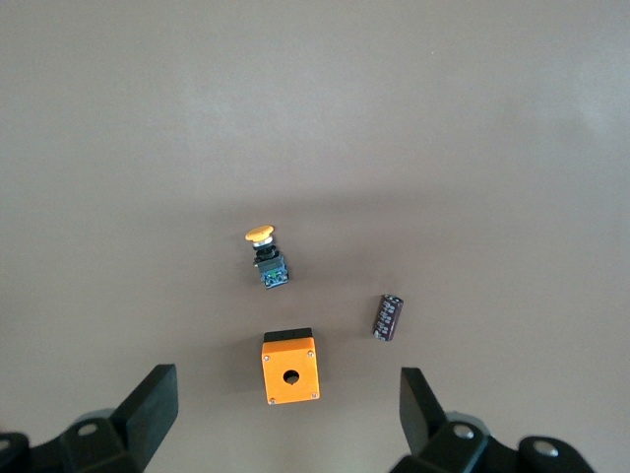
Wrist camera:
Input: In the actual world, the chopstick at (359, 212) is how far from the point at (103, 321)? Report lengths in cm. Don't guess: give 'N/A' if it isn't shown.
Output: N/A
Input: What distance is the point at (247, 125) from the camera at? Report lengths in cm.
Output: The point at (247, 125) has a depth from the camera of 49.4 cm.
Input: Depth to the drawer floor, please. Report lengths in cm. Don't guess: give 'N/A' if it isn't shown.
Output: N/A
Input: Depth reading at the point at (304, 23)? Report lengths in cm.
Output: The distance between the lens and the point at (304, 23) is 47.2 cm.
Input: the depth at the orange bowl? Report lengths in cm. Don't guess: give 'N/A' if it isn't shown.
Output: N/A
